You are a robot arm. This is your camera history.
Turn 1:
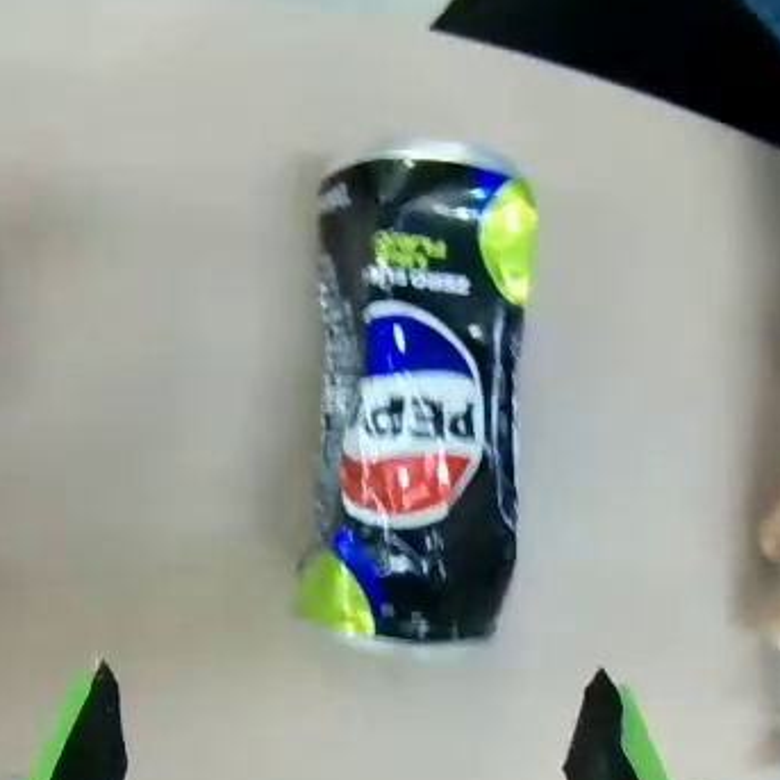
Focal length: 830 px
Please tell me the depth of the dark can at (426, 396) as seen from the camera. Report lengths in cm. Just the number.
17.6
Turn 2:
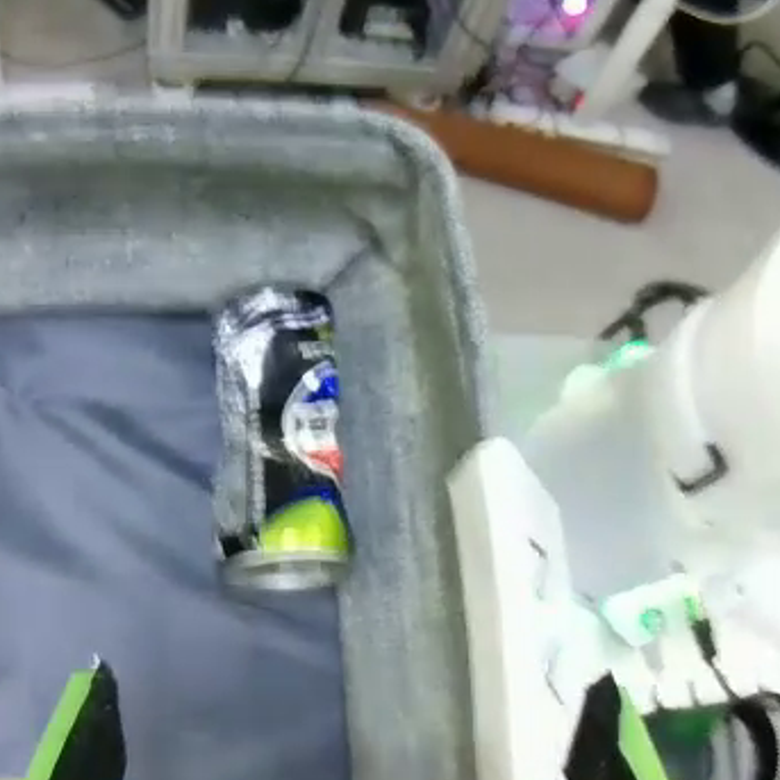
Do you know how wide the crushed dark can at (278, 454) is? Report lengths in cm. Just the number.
4.2
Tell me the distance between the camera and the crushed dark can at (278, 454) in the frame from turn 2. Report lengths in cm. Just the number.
29.3
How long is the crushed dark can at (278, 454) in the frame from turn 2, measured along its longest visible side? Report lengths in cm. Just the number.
11.7
